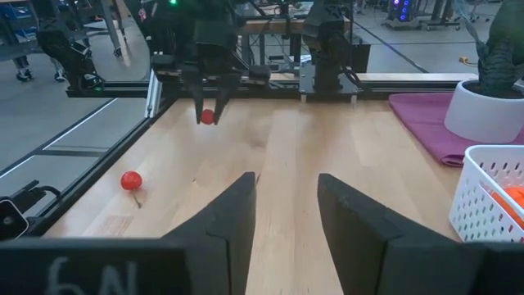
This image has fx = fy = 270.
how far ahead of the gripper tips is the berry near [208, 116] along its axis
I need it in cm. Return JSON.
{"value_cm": 31.3}
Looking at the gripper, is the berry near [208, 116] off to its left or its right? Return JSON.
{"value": "left"}
